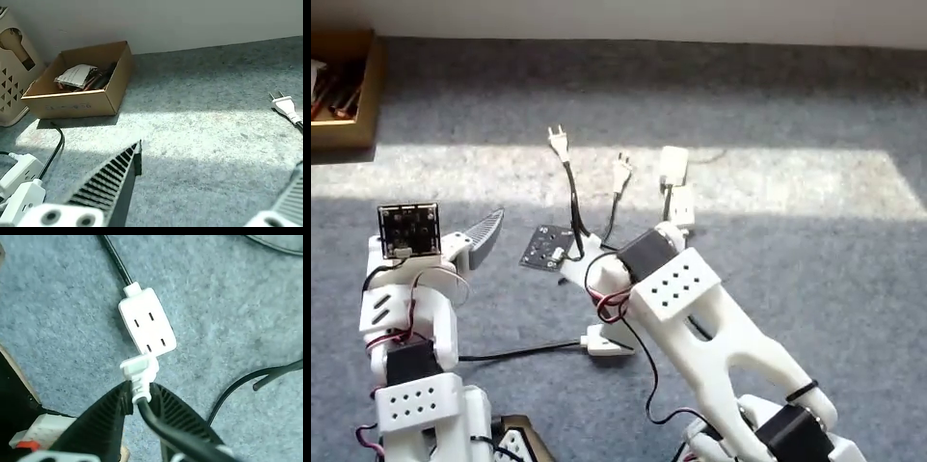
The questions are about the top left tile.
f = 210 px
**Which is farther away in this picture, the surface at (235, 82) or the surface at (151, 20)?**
the surface at (151, 20)

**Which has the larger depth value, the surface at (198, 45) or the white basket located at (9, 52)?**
the surface at (198, 45)

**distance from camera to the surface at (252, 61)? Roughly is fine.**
14 inches

